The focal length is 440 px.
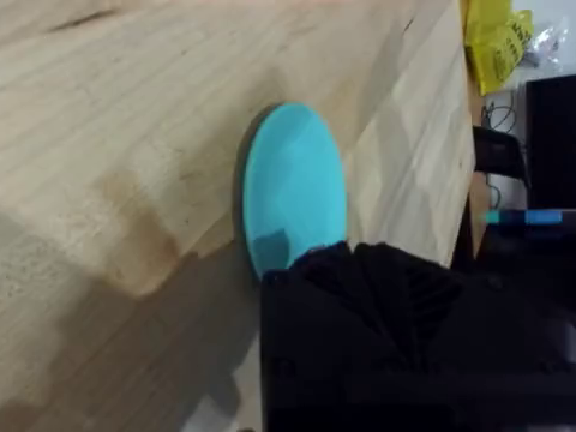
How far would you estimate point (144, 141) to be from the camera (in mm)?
156

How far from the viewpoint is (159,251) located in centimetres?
16.1

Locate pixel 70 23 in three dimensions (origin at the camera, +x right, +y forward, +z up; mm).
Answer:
(-68, 131, 60)

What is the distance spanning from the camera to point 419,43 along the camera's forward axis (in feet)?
1.682

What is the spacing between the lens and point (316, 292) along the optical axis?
158 mm

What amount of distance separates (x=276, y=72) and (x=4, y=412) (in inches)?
7.68

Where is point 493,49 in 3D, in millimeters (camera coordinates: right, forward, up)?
(766, 1712, 622)

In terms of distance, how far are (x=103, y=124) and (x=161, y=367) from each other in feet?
0.299

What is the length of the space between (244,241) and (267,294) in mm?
58

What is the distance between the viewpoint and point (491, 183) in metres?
2.350

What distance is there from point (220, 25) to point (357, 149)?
0.168 meters

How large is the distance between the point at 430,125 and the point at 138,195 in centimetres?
46.7

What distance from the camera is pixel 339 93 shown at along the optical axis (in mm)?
311

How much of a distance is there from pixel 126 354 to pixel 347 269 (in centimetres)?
8.8

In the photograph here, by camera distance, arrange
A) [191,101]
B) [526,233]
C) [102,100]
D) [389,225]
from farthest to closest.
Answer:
[526,233], [389,225], [191,101], [102,100]

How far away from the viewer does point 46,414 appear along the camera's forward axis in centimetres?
12.1

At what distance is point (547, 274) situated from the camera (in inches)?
77.88

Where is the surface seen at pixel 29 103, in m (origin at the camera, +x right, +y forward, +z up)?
(-0.074, 0.119, 0.032)

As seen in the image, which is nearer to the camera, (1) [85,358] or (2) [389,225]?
(1) [85,358]

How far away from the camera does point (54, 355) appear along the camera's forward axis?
0.124m

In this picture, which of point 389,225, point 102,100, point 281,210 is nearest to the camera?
point 102,100

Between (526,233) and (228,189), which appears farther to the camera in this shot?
(526,233)

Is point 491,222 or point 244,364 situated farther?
point 491,222
